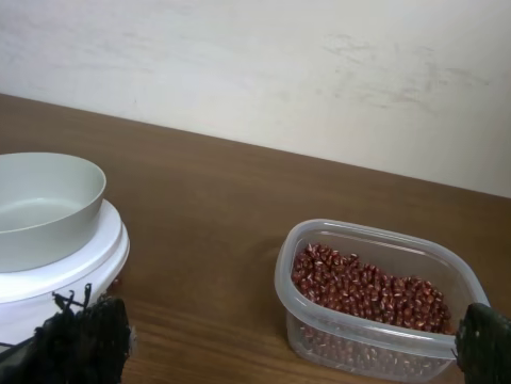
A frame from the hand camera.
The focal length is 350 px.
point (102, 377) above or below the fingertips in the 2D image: Below.
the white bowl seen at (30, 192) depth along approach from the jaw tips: 21.1 centimeters.
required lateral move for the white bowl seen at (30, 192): Left.
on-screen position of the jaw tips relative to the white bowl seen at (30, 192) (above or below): Below.
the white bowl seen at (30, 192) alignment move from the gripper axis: Left by 24.7 centimeters; down by 6.0 centimeters.
